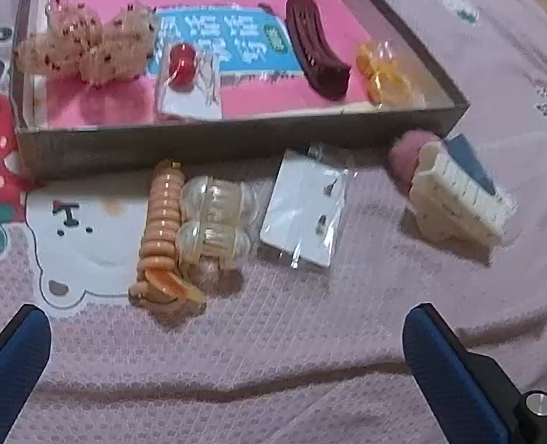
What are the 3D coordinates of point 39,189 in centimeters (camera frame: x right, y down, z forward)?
(-12.0, -1.5, 20.3)

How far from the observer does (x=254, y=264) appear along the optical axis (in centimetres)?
22.1

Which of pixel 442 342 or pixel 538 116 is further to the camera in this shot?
pixel 538 116

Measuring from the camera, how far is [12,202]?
0.195 meters

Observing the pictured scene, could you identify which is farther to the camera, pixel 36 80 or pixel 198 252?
pixel 36 80

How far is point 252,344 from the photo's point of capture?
19.7 cm

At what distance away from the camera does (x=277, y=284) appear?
21.9 cm

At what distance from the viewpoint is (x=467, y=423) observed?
0.263ft

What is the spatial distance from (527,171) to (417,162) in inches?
5.75

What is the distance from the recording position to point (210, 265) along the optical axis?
0.702 ft

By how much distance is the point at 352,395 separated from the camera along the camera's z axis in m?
0.198

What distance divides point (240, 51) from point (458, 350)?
0.916 ft

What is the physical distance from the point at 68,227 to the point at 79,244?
0.011m

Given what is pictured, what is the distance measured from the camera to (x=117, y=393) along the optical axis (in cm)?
16.6

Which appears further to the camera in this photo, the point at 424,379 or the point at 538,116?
the point at 538,116

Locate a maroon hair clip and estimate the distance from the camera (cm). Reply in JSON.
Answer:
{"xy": [317, 57], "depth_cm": 31.1}

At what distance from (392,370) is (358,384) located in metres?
0.022

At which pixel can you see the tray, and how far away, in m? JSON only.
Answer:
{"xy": [224, 150], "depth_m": 0.240}

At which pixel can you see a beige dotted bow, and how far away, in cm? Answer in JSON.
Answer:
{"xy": [81, 50], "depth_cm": 23.2}

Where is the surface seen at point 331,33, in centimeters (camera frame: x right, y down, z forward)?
(5.4, -16.5, 36.4)
